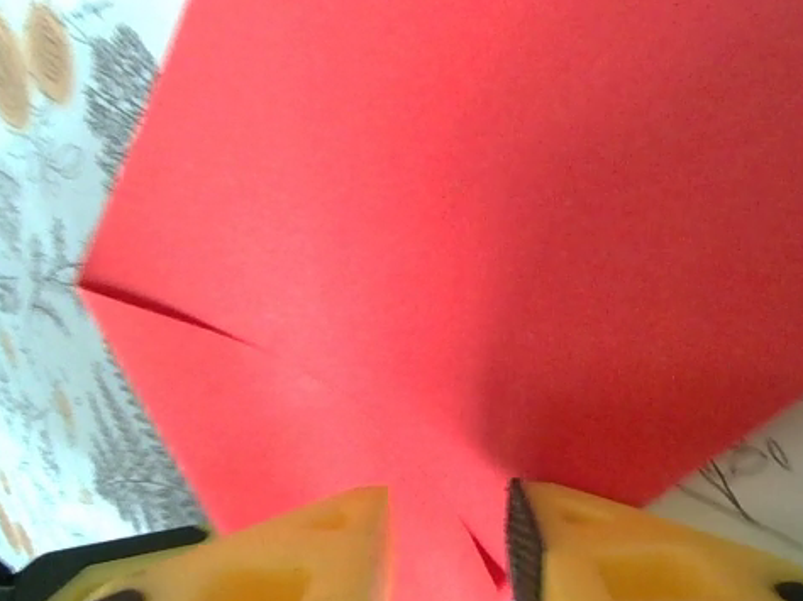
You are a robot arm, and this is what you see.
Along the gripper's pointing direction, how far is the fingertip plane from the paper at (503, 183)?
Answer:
0.6 in
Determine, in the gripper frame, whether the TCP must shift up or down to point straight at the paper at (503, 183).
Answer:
Up
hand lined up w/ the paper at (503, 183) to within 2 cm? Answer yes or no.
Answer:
No
